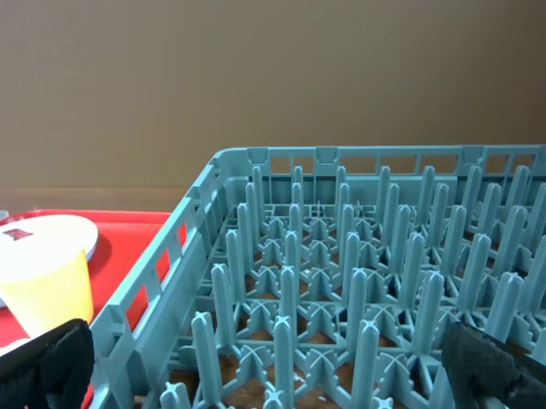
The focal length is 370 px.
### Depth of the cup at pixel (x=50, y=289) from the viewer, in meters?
0.301 meters

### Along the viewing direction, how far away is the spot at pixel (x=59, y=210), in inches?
21.8 inches

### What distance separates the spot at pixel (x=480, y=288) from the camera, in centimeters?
34.9 centimeters

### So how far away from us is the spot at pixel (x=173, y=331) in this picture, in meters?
0.315 meters

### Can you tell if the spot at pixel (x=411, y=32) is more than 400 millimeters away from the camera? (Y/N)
Y

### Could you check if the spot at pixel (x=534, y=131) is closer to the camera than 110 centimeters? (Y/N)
Y

